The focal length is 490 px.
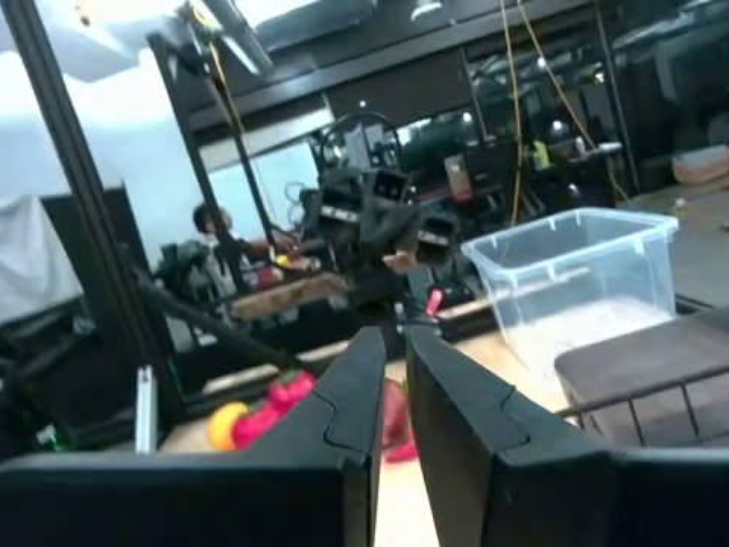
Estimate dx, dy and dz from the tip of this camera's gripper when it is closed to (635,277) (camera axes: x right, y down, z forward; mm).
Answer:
(259, -14, 381)

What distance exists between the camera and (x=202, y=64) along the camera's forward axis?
11.489ft

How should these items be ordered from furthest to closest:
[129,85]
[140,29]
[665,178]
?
[665,178], [129,85], [140,29]

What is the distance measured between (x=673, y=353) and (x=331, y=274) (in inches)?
58.90

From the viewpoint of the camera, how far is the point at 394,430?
0.523 meters

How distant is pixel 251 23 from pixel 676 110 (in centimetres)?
384.7

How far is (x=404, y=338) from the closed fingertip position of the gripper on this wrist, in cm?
67.6

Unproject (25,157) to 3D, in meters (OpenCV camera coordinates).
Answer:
(-2.435, -0.834, 3.472)

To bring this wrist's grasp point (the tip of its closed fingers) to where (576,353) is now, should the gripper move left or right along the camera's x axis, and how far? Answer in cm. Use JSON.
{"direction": "right", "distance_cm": 17.4}

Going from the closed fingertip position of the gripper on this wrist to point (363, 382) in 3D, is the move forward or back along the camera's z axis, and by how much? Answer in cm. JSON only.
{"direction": "back", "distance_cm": 3.2}

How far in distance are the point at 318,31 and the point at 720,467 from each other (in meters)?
4.660

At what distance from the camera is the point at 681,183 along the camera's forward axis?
4.730 m

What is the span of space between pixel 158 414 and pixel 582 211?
2.294 ft

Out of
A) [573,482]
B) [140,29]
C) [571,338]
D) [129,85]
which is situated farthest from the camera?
[129,85]

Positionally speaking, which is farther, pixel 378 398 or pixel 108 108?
pixel 108 108

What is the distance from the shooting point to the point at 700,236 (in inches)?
149.06

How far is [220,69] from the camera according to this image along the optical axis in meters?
4.139

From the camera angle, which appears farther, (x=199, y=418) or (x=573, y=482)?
(x=199, y=418)

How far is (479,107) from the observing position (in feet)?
14.275

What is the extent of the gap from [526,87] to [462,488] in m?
4.878

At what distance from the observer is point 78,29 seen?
2942 millimetres

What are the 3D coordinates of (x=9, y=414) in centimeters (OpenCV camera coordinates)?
(-56.3, 22.3, 77.0)

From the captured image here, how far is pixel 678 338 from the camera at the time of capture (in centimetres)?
42.6

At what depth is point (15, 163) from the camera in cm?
346.0

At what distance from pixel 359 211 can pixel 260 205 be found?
103.88 inches

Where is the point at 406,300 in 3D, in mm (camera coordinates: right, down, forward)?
(66, 42, 788)

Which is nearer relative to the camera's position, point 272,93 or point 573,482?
point 573,482
